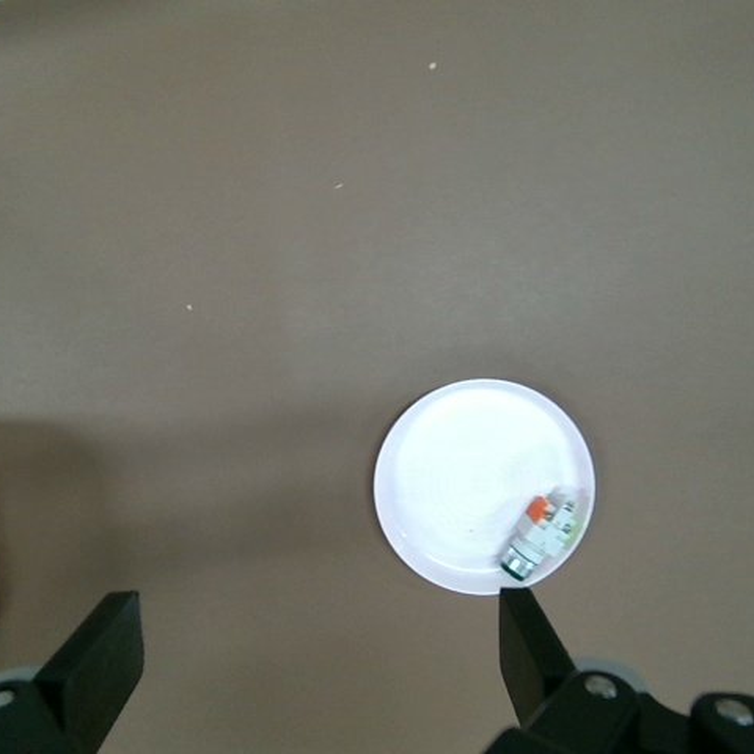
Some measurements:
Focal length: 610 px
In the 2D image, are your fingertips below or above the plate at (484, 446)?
The fingertips appear below the plate at (484, 446) in the 2D image.
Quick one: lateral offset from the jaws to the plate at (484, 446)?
Approximately 12.2 cm right.
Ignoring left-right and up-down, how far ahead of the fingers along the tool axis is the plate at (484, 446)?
Roughly 36.0 cm.
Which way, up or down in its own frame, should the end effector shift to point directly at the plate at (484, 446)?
The gripper should go down.
